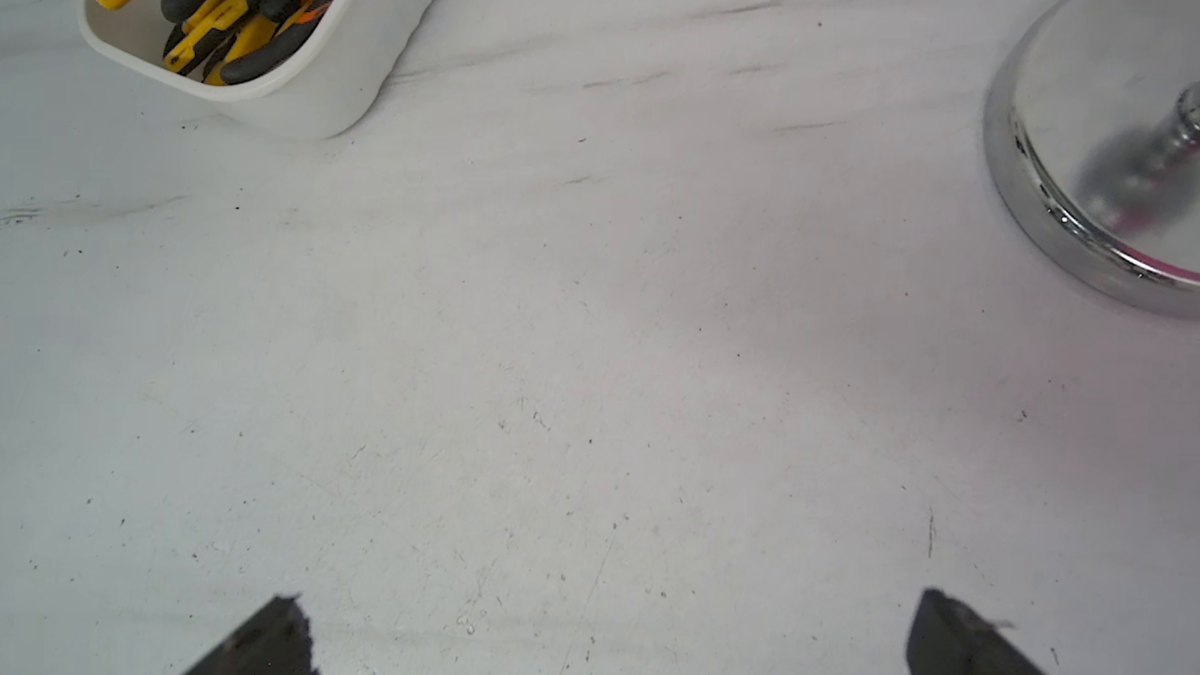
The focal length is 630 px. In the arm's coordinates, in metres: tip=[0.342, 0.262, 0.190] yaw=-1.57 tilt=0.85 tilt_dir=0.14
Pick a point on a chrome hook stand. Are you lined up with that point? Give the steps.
Chrome hook stand: at (1150, 173)
Where the gripper would land if lowered straight down: (684, 576)
Offset right in the picture ≈ 0.195 m
Offset up in the picture ≈ 0.143 m
Picture right, in the arm's axes = (cos(yaw), sin(yaw)) = (cos(-1.57), sin(-1.57)) = (0.001, -1.000)
Picture up, in the arm's axes = (-sin(yaw), cos(yaw)) = (1.000, 0.001)
Move = offset right × picture right + offset up × picture up = 0.195 × (0.001, -1.000) + 0.143 × (1.000, 0.001) = (0.143, -0.195) m
Target = tip + move = (0.342, 0.262) + (0.143, -0.195) = (0.485, 0.067) m
Distance to move = √(0.143² + (-0.195)²) = 0.242 m
Lined up (within 0.02 m)? 0.242 ≥ 0.02, so no
